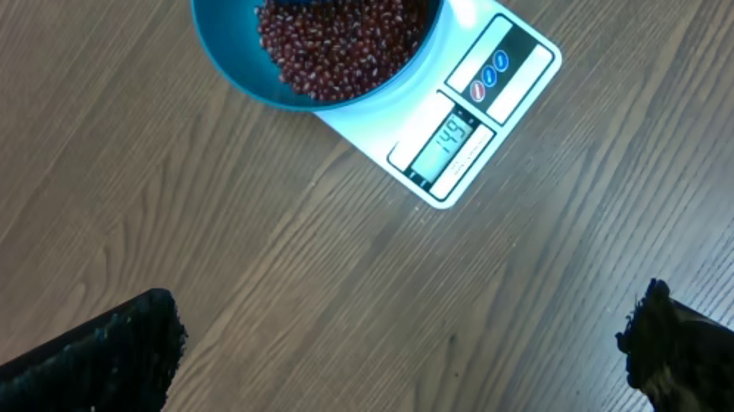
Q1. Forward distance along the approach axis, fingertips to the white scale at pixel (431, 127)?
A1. The white scale at pixel (431, 127) is 264 millimeters ahead.

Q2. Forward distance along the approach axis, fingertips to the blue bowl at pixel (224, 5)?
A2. The blue bowl at pixel (224, 5) is 271 millimeters ahead.

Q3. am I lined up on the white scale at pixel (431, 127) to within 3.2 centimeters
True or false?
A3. false

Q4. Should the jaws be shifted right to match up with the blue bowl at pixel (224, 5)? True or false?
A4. false

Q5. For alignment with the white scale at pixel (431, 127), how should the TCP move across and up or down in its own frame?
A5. The in-plane displacement from the gripper axis to the white scale at pixel (431, 127) amounts to 12 millimeters to the right and 74 millimeters down.

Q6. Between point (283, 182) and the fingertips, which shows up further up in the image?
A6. In the image, point (283, 182) appears further up.

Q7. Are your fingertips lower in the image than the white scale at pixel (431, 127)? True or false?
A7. True.

